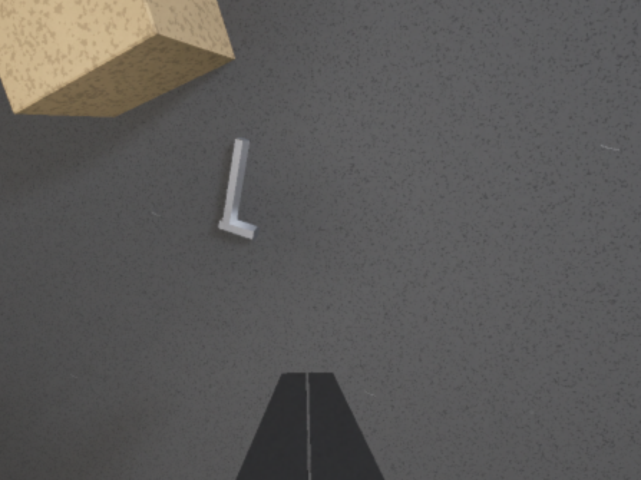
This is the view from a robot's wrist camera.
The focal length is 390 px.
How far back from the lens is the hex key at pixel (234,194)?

20.7 centimeters

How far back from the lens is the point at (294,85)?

18.9 centimeters

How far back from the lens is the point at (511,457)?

21.0 centimeters

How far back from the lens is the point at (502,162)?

17.2 centimeters

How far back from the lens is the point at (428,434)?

22.0 centimeters

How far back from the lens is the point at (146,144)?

22.3 centimeters

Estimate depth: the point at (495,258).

18.5 centimeters

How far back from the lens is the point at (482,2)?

15.7 centimeters

